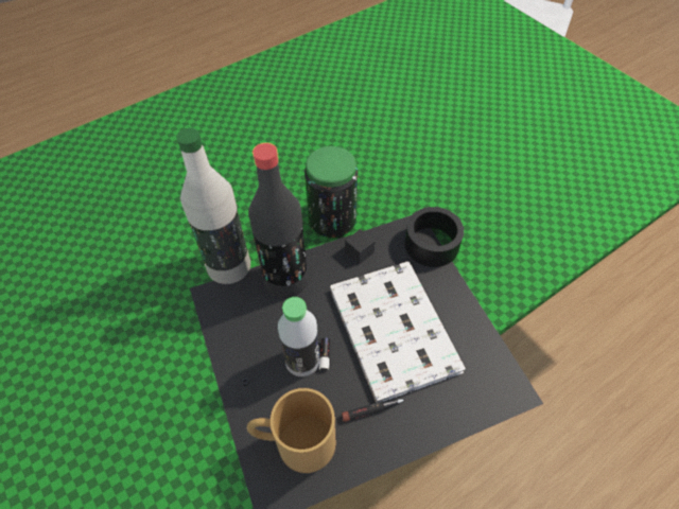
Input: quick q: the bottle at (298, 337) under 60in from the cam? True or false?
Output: True.
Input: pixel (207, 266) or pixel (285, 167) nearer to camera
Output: Pixel (207, 266).
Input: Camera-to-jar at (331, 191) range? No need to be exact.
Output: 34in.
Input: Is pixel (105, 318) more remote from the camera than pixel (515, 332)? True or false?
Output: False.
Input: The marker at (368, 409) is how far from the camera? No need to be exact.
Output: 31in.
